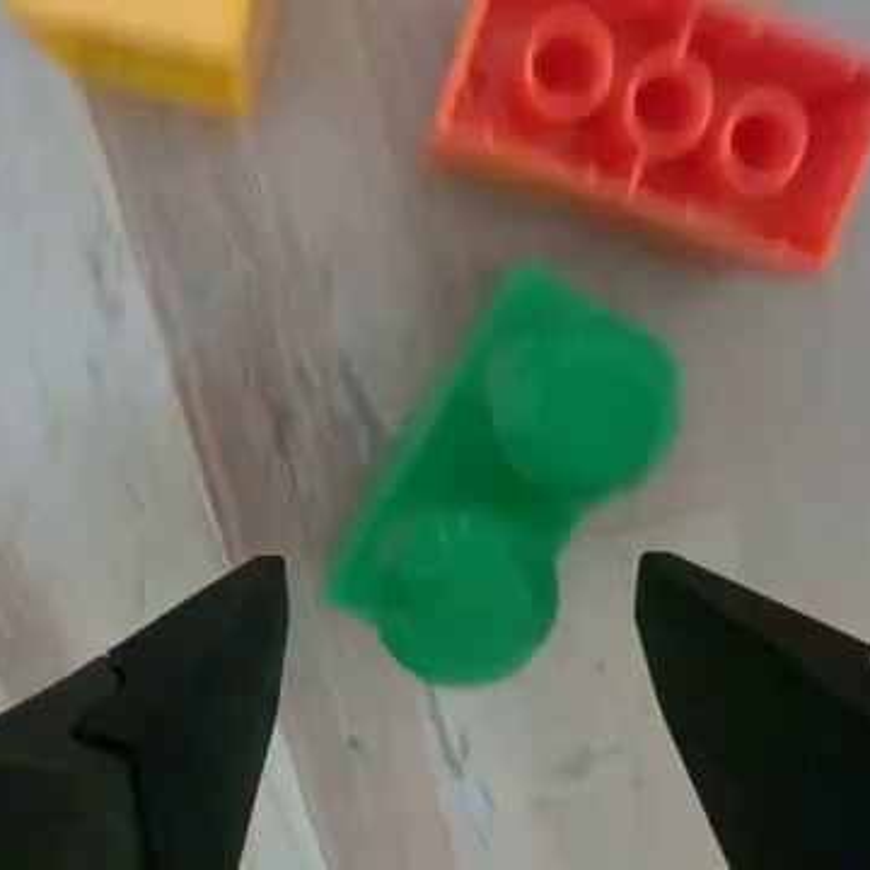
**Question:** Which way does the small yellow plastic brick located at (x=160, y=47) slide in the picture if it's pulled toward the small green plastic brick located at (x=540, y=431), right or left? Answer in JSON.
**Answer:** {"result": "right"}

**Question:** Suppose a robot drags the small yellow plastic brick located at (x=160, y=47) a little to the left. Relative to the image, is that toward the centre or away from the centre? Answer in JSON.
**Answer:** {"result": "away from the centre"}

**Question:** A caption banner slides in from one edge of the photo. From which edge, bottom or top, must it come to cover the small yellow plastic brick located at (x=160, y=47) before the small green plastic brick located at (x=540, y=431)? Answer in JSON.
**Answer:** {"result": "top"}

